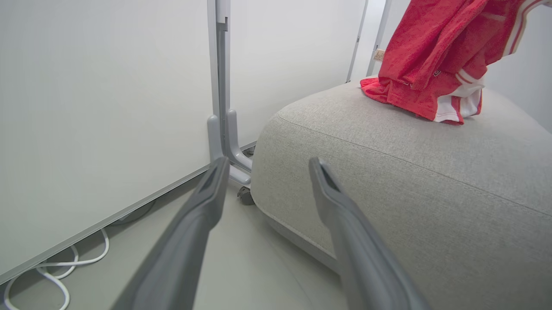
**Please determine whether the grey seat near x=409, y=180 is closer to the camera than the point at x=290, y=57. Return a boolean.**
true

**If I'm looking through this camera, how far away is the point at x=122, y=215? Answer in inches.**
Estimated at 19.9 in.

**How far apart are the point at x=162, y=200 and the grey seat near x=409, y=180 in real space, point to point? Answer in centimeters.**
65.3 cm or so.

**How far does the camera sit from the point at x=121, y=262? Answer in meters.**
0.468 m.

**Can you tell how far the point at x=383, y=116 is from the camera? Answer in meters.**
It's 0.368 m away.

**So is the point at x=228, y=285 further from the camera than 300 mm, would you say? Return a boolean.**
true

